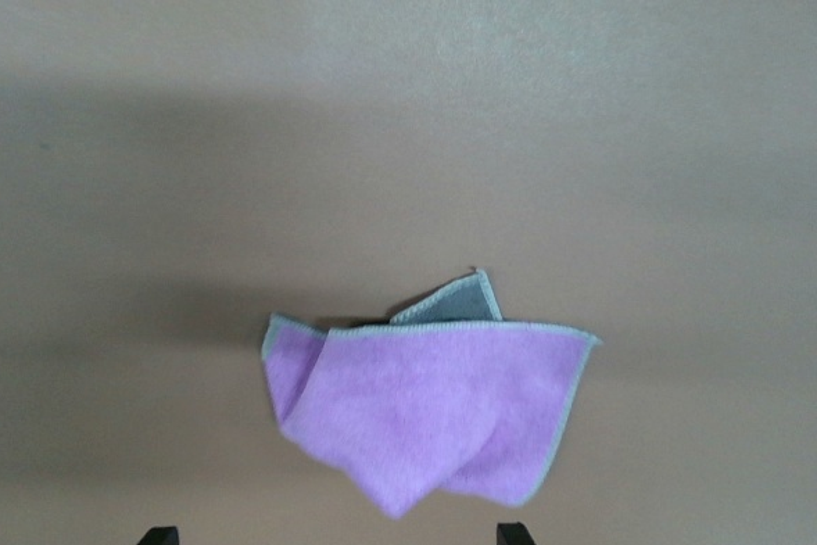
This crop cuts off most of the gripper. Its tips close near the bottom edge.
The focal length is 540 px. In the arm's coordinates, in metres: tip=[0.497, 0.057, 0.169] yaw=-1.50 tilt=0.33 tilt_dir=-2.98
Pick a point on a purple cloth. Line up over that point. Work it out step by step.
Purple cloth: at (451, 405)
Where the gripper would land: (345, 311)
Gap right in the picture: about 0.063 m
Gap up in the picture: about -0.057 m
Picture right, in the arm's axes = (cos(yaw), sin(yaw)) = (cos(-1.50), sin(-1.50)) = (0.071, -0.997)
Picture up, in the arm's axes = (-sin(yaw), cos(yaw)) = (0.997, 0.071)
Move = gap right * picture right + gap up * picture up = 0.063 * (0.071, -0.997) + (-0.057) * (0.997, 0.071) = (-0.052, -0.067) m
New position = tip + move = (0.497, 0.057) + (-0.052, -0.067) = (0.445, -0.010) m
Distance to move = sqrt((-0.052)^2 + (-0.067)^2) = 0.085 m
Already lined up (within 0.02 m)? 0.085 >= 0.02, so no
